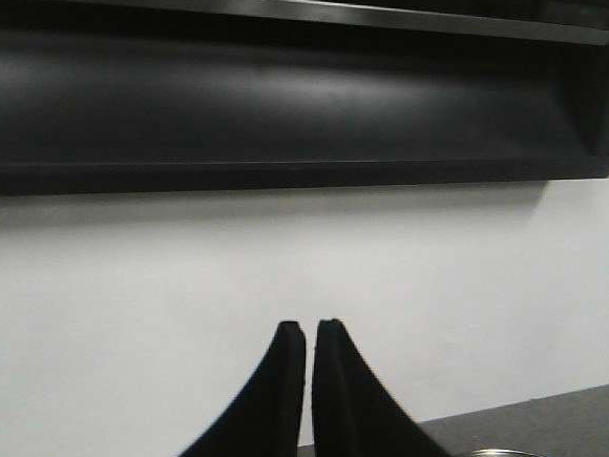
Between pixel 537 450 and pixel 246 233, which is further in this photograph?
pixel 537 450

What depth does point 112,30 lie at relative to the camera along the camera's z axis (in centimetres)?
34.1

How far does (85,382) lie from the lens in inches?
17.49

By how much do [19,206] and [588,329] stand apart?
2.037 ft

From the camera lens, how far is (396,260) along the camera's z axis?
1.668 ft

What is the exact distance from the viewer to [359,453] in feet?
0.220

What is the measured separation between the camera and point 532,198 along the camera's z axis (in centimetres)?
54.1

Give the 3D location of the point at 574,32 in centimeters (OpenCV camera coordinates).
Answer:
(21.6, -15.7, 40.9)

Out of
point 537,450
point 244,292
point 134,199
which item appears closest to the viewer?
point 134,199

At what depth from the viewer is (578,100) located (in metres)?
0.461

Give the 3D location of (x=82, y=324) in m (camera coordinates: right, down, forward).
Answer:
(-0.179, 0.077, 0.426)

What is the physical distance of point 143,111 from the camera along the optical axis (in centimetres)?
34.7

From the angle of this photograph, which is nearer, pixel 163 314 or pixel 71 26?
pixel 71 26

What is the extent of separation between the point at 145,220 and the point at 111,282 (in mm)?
58

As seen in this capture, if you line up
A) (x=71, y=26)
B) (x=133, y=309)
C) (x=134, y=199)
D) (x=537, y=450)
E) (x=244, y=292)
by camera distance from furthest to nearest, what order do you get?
(x=537, y=450), (x=244, y=292), (x=133, y=309), (x=134, y=199), (x=71, y=26)

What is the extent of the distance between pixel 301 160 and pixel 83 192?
148mm

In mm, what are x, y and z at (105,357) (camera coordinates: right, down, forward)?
(-166, 108, 443)

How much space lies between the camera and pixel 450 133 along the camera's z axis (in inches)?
16.81

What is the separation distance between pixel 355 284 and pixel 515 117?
20.9cm

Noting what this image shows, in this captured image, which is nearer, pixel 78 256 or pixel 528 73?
pixel 78 256

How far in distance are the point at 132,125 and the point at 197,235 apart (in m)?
0.119

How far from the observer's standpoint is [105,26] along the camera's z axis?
0.340m

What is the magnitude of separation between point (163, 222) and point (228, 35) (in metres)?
0.155
